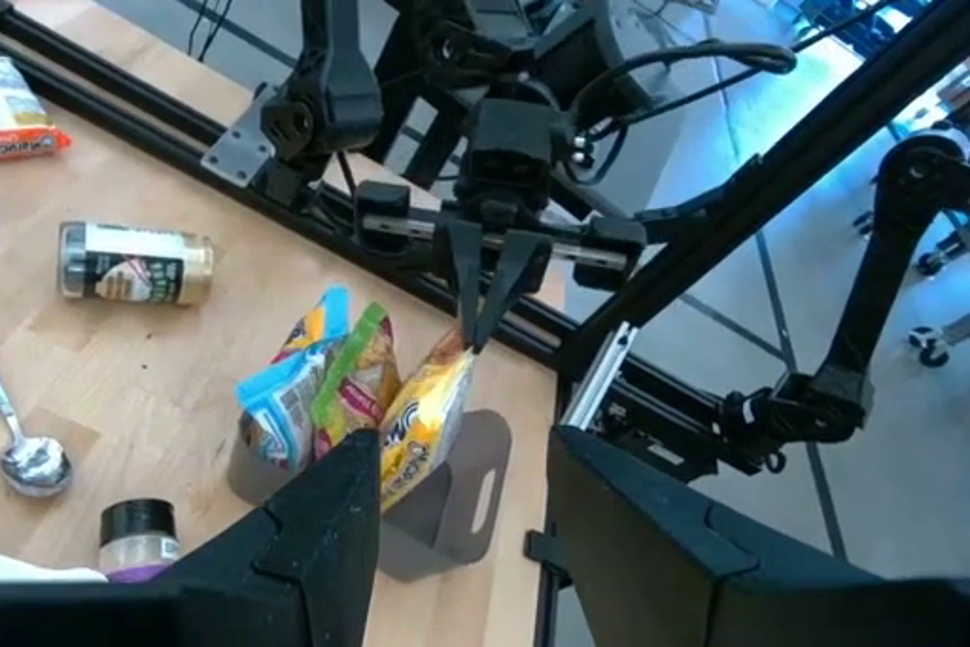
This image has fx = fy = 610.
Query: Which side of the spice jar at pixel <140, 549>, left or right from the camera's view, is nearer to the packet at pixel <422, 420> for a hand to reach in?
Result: right
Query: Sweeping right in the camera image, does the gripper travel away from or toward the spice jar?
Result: away from
